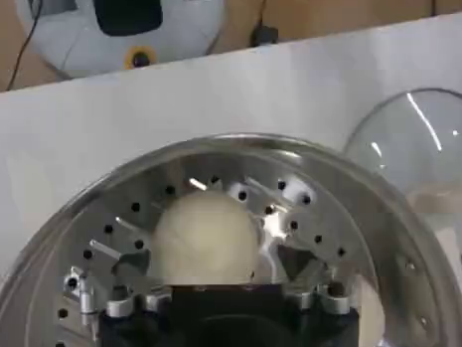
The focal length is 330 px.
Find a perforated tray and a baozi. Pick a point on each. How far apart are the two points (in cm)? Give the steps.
Perforated tray: at (104, 239), depth ~ 23.4 cm
Baozi: at (204, 234), depth ~ 20.5 cm
Gap across the image ~ 7.2 cm
Depth gap = 23.4 - 20.5 = 2.9 cm
Distance = sqrt(gap across the image**2 + depth gap**2) = sqrt(7.2**2 + 2.9**2) = 7.8 cm
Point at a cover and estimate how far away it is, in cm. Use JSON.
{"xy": [437, 168], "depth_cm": 46.1}
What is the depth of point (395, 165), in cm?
44.4
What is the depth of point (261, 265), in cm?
25.7
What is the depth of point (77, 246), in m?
0.23
